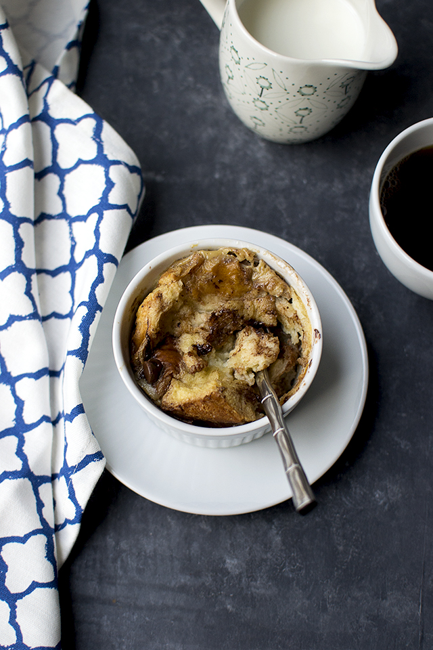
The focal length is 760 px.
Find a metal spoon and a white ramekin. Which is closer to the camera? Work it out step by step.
Metal spoon: at (285, 445), depth: about 34.4 cm
White ramekin: at (128, 323), depth: about 38.8 cm
Compare the depths: 34.4 < 38.8
Answer: metal spoon
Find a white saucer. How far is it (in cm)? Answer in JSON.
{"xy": [246, 461], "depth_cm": 40.2}
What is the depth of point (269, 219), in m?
0.469
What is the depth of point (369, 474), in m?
0.434
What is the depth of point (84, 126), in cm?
45.0
